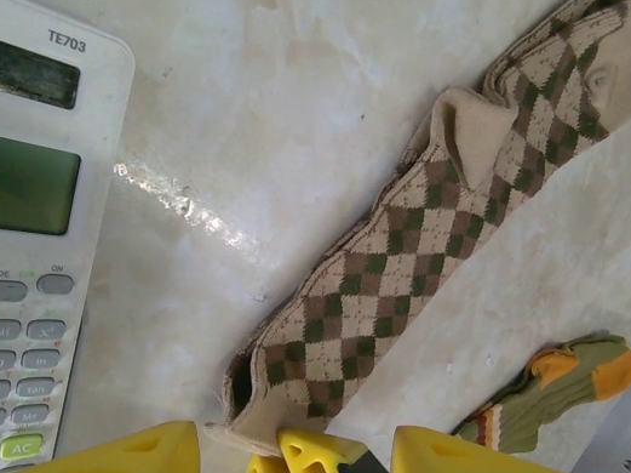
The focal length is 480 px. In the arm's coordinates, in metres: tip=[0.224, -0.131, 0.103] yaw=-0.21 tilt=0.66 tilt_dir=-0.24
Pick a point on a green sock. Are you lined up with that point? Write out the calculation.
Green sock: pixel (555, 391)
Where the gripper would land if lowered vertically: (127, 275)
Error right in the image ≈ 0.351 m
Error up in the image ≈ -0.219 m
Image right, in the arm's axes = (cos(yaw), sin(yaw)) = (cos(-0.21), sin(-0.21)) = (0.978, -0.208)
Image up, in the arm's axes = (-sin(yaw), cos(yaw)) = (0.208, 0.978)
Move = error right * image right + error up * image up = 0.351 * (0.978, -0.208) + (-0.219) * (0.208, 0.978) = (0.298, -0.287) m
Goal = tip + move = (0.224, -0.131) + (0.298, -0.287) = (0.522, -0.418) m
Distance to move = sqrt(0.298^2 + (-0.287)^2) = 0.414 m
Lined up (within 0.02 m)? 0.414 >= 0.02, so no
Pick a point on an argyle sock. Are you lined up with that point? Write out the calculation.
Argyle sock: pixel (434, 245)
Where the gripper would land if lowered vertically: (127, 275)
Error right in the image ≈ 0.142 m
Error up in the image ≈ -0.021 m (measured in the arm's xy plane; from this camera angle, the point appears above the landing spot)
Image right, in the arm's axes = (cos(yaw), sin(yaw)) = (cos(-0.21), sin(-0.21)) = (0.978, -0.208)
Image up, in the arm's axes = (-sin(yaw), cos(yaw)) = (0.208, 0.978)
Move = error right * image right + error up * image up = 0.142 * (0.978, -0.208) + (-0.021) * (0.208, 0.978) = (0.135, -0.050) m
Goal = tip + move = (0.224, -0.131) + (0.135, -0.050) = (0.359, -0.181) m
Distance to move = sqrt(0.135^2 + (-0.050)^2) = 0.144 m
Lined up (within 0.02 m)? 0.144 >= 0.02, so no
